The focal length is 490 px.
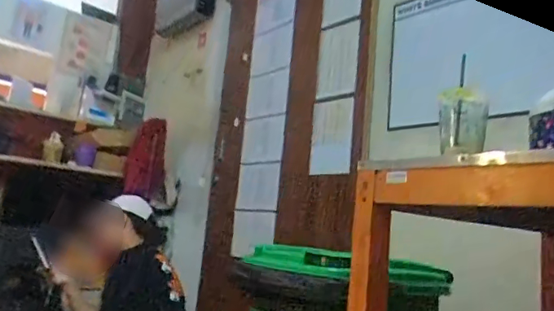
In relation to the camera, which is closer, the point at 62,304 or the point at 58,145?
the point at 62,304

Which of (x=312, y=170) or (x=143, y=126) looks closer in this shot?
(x=312, y=170)

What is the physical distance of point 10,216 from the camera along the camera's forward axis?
8.282 feet

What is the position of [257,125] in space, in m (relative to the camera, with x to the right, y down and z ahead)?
(-0.083, -0.124, 2.036)

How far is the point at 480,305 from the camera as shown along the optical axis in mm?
1235

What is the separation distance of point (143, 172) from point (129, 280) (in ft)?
3.581

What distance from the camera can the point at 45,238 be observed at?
263.0cm

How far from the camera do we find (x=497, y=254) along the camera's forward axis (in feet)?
4.075

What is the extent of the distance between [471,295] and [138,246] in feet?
4.473

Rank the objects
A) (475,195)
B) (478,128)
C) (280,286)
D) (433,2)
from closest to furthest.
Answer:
(475,195), (478,128), (280,286), (433,2)

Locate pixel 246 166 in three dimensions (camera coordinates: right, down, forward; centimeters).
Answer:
(-13.5, 4.8, 216.0)

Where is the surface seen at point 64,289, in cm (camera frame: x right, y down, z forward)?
(-92.4, 58.3, 213.2)

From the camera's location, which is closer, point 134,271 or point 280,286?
point 280,286

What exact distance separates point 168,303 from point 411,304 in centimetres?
117.3

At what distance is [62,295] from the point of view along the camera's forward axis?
2182 mm

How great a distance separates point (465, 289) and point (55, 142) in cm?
209.7

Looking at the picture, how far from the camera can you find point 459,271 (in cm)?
119.4

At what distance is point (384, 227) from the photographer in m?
0.825

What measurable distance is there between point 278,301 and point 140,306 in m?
1.044

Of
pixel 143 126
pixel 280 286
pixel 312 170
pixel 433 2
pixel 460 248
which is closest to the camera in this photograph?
pixel 280 286

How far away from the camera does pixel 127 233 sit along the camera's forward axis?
2.066 meters

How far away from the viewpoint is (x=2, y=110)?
8.397 ft

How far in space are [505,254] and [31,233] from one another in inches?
89.46
